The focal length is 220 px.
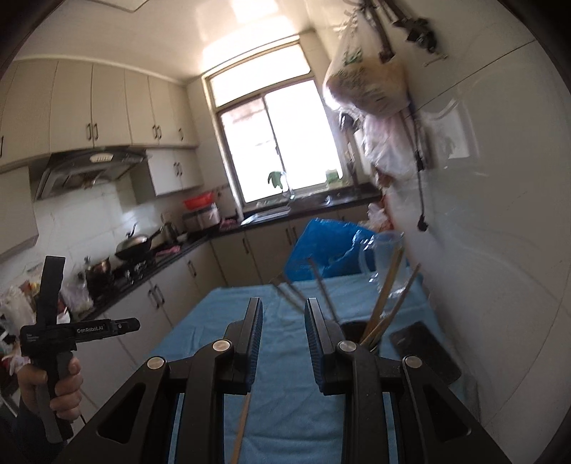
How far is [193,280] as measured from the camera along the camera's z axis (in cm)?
155.1

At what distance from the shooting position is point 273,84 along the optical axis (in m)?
1.804

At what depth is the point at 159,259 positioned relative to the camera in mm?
1410

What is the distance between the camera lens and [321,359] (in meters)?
0.073

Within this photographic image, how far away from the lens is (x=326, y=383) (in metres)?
0.064

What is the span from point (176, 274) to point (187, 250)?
0.226 meters

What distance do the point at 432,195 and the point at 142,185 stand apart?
2014 mm

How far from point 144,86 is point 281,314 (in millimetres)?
2203

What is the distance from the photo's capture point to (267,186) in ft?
7.348

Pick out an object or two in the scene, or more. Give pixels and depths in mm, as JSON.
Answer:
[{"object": "chopstick holder", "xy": [360, 334], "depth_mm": 302}]

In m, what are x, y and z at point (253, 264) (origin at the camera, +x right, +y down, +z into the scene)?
(-0.231, 0.142, 1.815)

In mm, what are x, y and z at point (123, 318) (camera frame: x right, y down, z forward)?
(-860, 386, 920)

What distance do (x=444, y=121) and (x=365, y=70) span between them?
0.241 meters

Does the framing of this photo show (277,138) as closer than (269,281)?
No

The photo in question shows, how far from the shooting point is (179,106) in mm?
1801

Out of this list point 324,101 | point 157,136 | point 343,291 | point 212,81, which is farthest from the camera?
point 212,81

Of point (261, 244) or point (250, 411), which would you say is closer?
point (250, 411)

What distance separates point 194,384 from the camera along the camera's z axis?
5.8 cm
